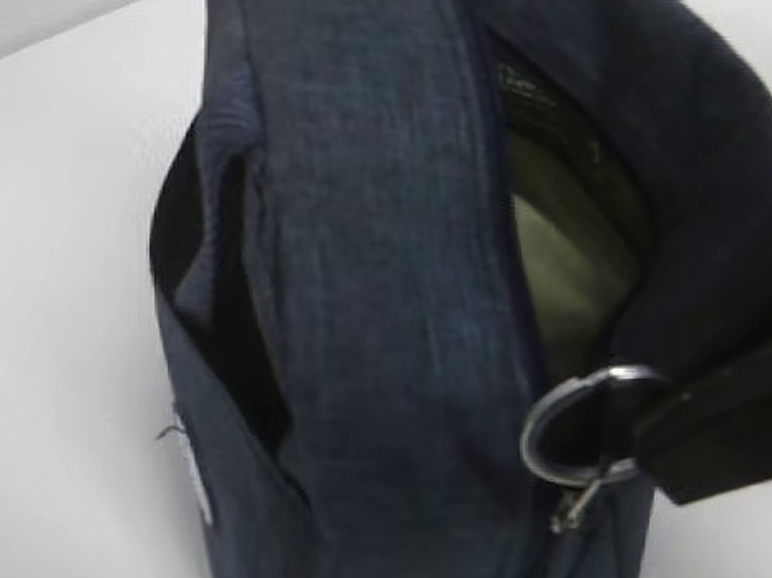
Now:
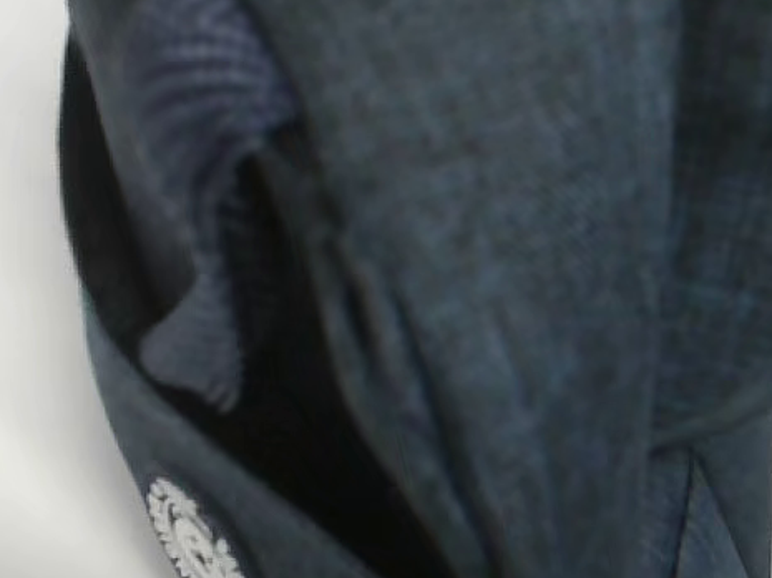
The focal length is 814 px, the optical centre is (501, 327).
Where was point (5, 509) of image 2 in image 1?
[122, 505]
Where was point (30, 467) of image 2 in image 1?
[141, 476]
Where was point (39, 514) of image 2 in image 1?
[145, 510]
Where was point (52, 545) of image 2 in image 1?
[153, 533]
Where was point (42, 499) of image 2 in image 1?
[148, 499]
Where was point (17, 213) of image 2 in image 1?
[142, 292]
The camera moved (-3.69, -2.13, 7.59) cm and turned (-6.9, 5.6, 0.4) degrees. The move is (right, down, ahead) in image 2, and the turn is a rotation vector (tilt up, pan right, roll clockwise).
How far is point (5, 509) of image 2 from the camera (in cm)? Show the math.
Match in image 1: (122, 505)
Lens distortion: small
Corrected for the turn = (122, 505) rotated by (6.9, -5.6, -0.4) degrees = (30, 414)
Parallax in y = 414 - 509 = -95 px
Pixels from centre = 414 - 327 = 87 px
Depth = (focal length · move down - pixels from centre · move ahead) / parallax = (814 · (-2.13) - 87 · 7.59) / (-95) = (-1733.82 - 660.33) / (-95) = -2394.15 / (-95) = 25.2 cm
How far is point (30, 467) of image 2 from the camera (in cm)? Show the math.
Match in image 1: (141, 476)
Lens distortion: small
Corrected for the turn = (141, 476) rotated by (6.9, -5.6, -0.4) degrees = (48, 384)
Parallax in y = 384 - 467 = -83 px
Pixels from centre = 384 - 327 = 57 px
Depth = (focal length · move down - pixels from centre · move ahead) / parallax = (814 · (-2.13) - 57 · 7.59) / (-83) = (-1733.82 - 432.63) / (-83) = -2166.45 / (-83) = 26.1 cm
